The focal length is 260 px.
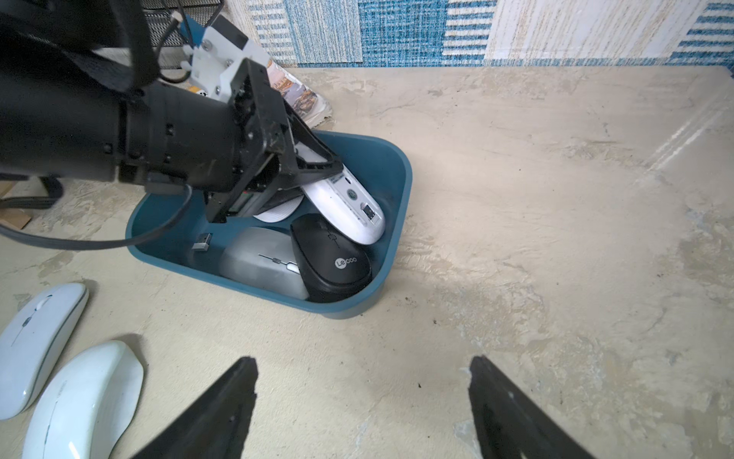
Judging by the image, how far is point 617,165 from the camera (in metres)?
0.285

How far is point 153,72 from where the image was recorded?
0.442ft

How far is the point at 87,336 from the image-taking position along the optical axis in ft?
0.827

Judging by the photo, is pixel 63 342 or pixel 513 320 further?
pixel 63 342

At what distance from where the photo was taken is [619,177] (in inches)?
10.91

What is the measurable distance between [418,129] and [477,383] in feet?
1.047

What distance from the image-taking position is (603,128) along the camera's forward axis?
0.316 m

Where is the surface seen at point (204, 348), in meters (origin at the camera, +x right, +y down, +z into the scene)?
(-0.144, 0.102, 0.234)

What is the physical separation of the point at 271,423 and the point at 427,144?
12.55 inches

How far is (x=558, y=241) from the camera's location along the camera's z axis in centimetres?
24.7

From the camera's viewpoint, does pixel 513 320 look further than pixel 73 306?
No

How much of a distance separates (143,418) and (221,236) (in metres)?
0.161

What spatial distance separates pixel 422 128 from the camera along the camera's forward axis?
13.94 inches

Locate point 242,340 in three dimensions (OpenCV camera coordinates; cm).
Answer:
(-10.9, 9.6, 23.3)

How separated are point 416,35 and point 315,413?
0.508m

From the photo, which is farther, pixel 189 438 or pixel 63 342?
pixel 63 342

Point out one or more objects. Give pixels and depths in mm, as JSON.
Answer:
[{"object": "table", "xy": [517, 238], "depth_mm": 254}, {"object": "grey mouse", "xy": [259, 262], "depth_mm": 241}, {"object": "white mouse", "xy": [348, 207], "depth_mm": 236}, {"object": "box", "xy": [392, 186], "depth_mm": 269}, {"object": "black mouse", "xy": [329, 259], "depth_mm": 224}]

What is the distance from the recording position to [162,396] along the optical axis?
0.712ft
